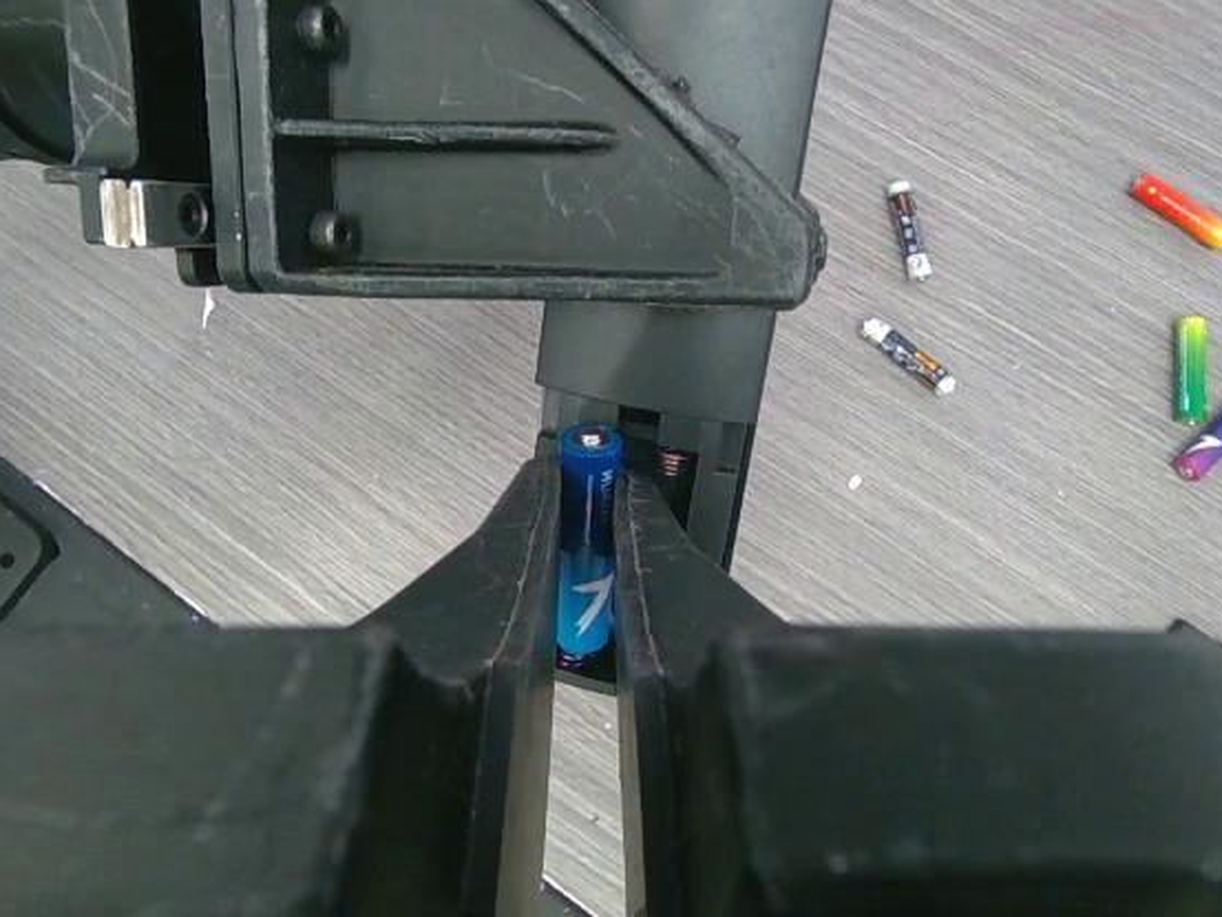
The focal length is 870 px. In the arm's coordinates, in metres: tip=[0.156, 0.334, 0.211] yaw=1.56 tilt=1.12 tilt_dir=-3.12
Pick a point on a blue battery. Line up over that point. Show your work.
Blue battery: pixel (591, 447)
Where the gripper would land: (585, 490)
Gap right in the picture ≈ 0.002 m
Gap up in the picture ≈ 0.005 m
Picture right, in the arm's axes = (cos(yaw), sin(yaw)) = (cos(1.56), sin(1.56)) = (0.011, 1.000)
Picture up, in the arm's axes = (-sin(yaw), cos(yaw)) = (-1.000, 0.011)
Move = gap right × picture right + gap up × picture up = 0.002 × (0.011, 1.000) + 0.005 × (-1.000, 0.011) = (-0.005, 0.002) m
Goal = tip + move = (0.156, 0.334) + (-0.005, 0.002) = (0.151, 0.336) m
Distance to move = √((-0.005)² + 0.002²) = 0.005 m
Lined up to begin with (within 0.02 m)? 0.005 < 0.02, so yes
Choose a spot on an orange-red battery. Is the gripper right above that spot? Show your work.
Orange-red battery: pixel (1161, 197)
Where the gripper would land: (585, 490)
Gap right in the picture ≈ 0.225 m
Gap up in the picture ≈ 0.145 m
Picture right, in the arm's axes = (cos(yaw), sin(yaw)) = (cos(1.56), sin(1.56)) = (0.011, 1.000)
Picture up, in the arm's axes = (-sin(yaw), cos(yaw)) = (-1.000, 0.011)
Move = gap right × picture right + gap up × picture up = 0.225 × (0.011, 1.000) + 0.145 × (-1.000, 0.011) = (-0.143, 0.227) m
Goal = tip + move = (0.156, 0.334) + (-0.143, 0.227) = (0.013, 0.561) m
Distance to move = √((-0.143)² + 0.227²) = 0.268 m
Lined up (within 0.02 m)? 0.268 ≥ 0.02, so no
